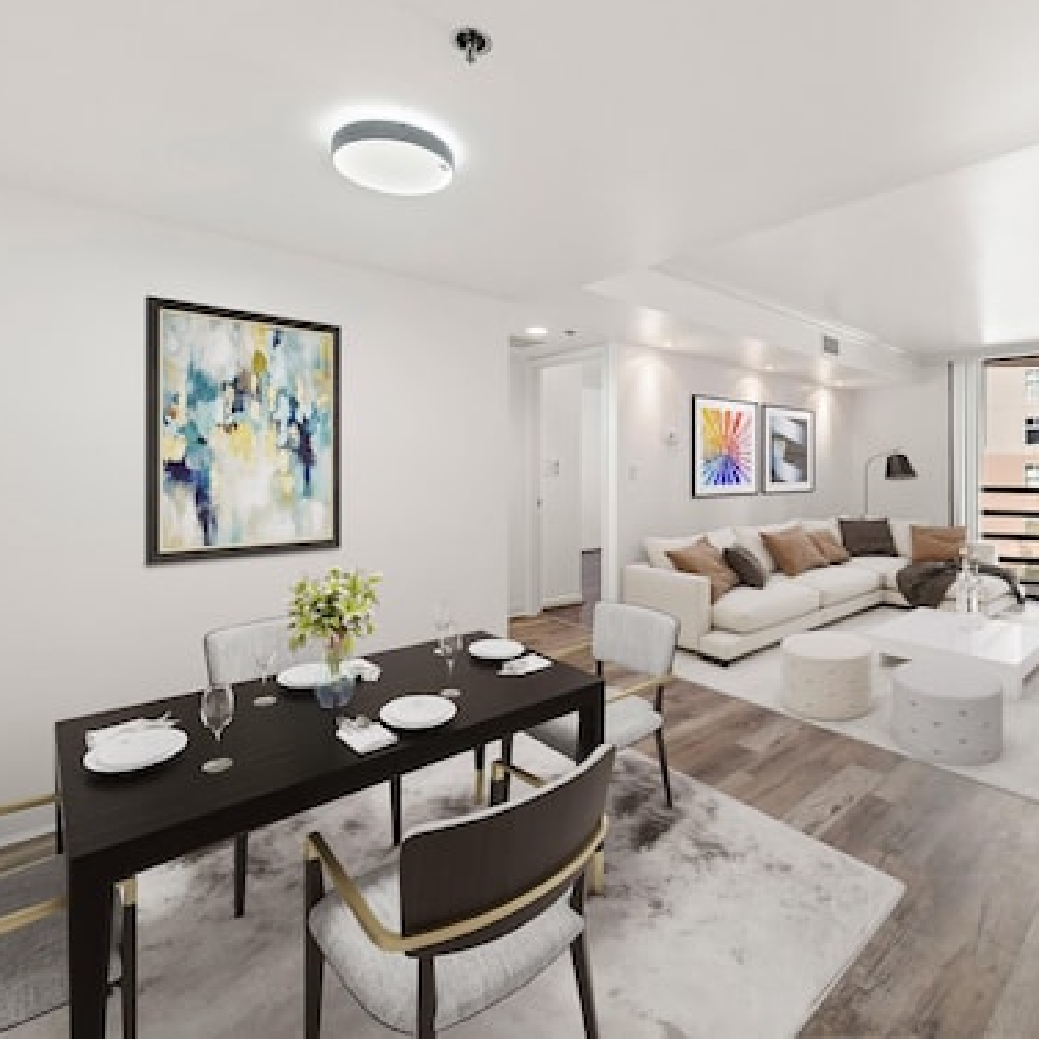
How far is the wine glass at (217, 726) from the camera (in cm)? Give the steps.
Opposite edges: (217, 685), (217, 774)
Actual span: about 23.0 cm
Span in pixels = 774 - 685 = 89 px
Focal length: about 640 px
Depth = focal length * actual span / span in pixels = 640 * 23.0 / 89 = 165.4 cm
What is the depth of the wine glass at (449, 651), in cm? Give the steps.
Opposite edges: (448, 604), (448, 697)
Actual span: about 34.2 cm
Span in pixels = 697 - 604 = 93 px
Depth = focal length * actual span / span in pixels = 640 * 34.2 / 93 = 235.4 cm
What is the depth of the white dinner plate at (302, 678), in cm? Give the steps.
Opposite edges: (276, 681), (330, 674)
Actual span: about 17.8 cm
Span in pixels = sqrt((330 - 276)^2 + (681 - 674)^2) = 54 px
Depth = focal length * actual span / span in pixels = 640 * 17.8 / 54 = 211.0 cm
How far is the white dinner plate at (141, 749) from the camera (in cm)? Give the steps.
Opposite edges: (83, 757), (188, 742)
Actual span: about 26.8 cm
Span in pixels = sqrt((188 - 83)^2 + (757 - 742)^2) = 106 px
Depth = focal length * actual span / span in pixels = 640 * 26.8 / 106 = 161.8 cm
